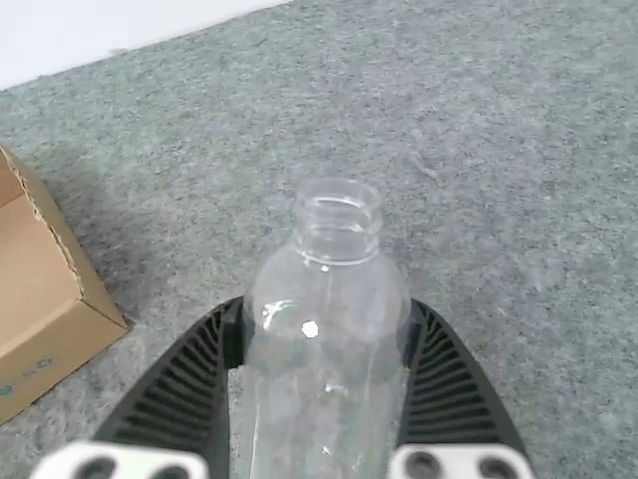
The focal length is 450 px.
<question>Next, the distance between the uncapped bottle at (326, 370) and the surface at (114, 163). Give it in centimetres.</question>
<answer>26.0</answer>
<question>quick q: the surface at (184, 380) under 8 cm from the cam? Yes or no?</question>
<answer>No</answer>
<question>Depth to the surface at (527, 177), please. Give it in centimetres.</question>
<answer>27.0</answer>
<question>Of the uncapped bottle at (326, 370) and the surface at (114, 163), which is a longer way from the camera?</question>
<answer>surface at (114, 163)</answer>
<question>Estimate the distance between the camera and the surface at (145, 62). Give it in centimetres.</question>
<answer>36.9</answer>
